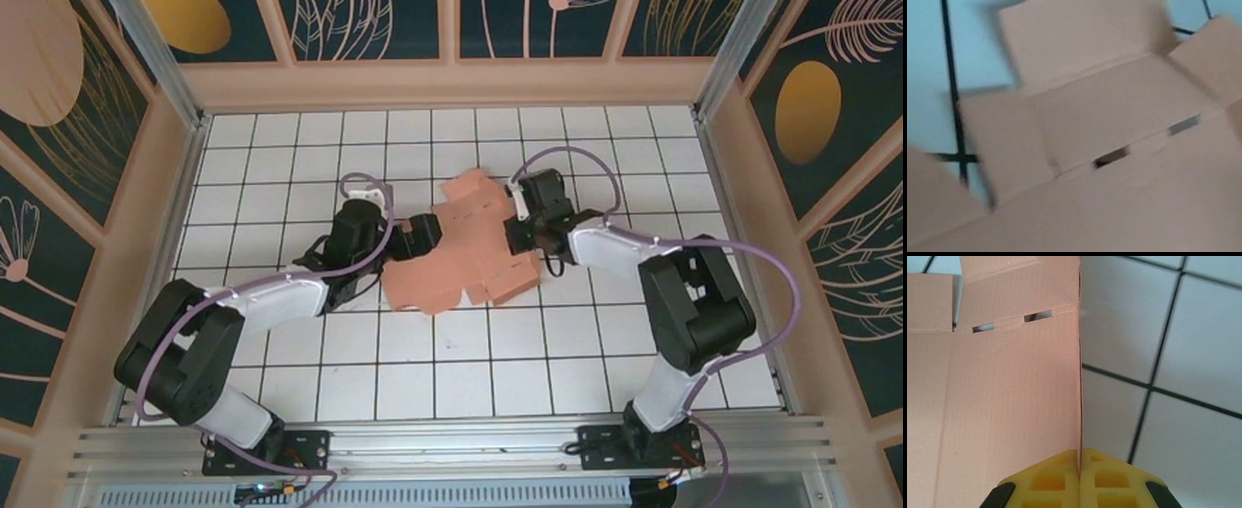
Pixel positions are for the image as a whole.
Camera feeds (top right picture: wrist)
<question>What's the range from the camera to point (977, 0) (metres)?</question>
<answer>0.260 m</answer>
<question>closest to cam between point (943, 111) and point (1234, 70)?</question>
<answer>point (943, 111)</answer>
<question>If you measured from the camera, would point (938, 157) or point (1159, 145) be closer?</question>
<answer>point (938, 157)</answer>
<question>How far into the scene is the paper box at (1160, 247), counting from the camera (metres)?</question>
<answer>0.247 m</answer>
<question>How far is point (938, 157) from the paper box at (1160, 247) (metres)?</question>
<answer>0.114 m</answer>
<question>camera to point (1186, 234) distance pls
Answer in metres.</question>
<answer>0.257 m</answer>
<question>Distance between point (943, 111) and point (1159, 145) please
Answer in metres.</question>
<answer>0.111 m</answer>
